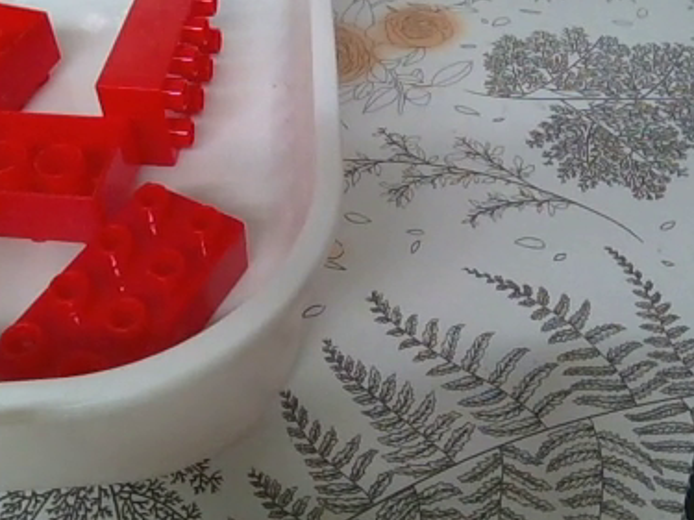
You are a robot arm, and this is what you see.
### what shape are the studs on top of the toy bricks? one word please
round

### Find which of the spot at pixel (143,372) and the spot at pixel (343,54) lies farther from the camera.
Given the spot at pixel (143,372) and the spot at pixel (343,54), the farther one from the lens is the spot at pixel (343,54).

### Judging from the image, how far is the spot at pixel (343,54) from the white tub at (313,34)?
The direct distance between the spot at pixel (343,54) and the white tub at (313,34) works out to 105 millimetres.

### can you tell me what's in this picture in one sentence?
a white tub holding some red toy bricks sits on a pale surface printed with ferns, leaves and flowers.

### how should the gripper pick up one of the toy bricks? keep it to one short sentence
grip it firmly by two opposite flat sides and lift it straight up.

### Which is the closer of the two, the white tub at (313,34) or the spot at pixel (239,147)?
Depth-wise, of the white tub at (313,34) and the spot at pixel (239,147), the nearer is the white tub at (313,34).

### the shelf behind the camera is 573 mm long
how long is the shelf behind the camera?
573 mm long

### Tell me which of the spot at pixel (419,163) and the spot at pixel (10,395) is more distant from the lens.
Out of the spot at pixel (419,163) and the spot at pixel (10,395), the one further from the camera is the spot at pixel (419,163).

